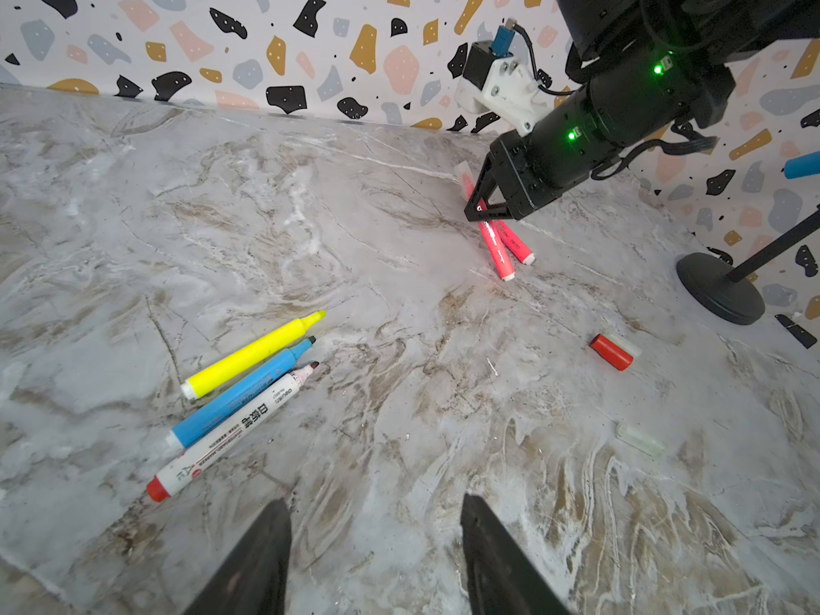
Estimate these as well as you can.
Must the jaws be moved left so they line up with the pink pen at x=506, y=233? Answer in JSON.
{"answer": false}
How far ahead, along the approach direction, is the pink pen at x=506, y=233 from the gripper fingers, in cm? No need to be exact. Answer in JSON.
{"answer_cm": 36}
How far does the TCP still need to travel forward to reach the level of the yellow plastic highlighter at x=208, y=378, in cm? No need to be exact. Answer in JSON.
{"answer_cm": 14}
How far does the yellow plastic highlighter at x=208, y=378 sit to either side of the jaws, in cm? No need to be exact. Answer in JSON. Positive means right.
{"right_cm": -12}
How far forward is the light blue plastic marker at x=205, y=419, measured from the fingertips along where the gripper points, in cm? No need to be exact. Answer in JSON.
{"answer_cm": 12}
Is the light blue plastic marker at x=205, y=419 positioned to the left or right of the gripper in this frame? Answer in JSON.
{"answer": "left"}
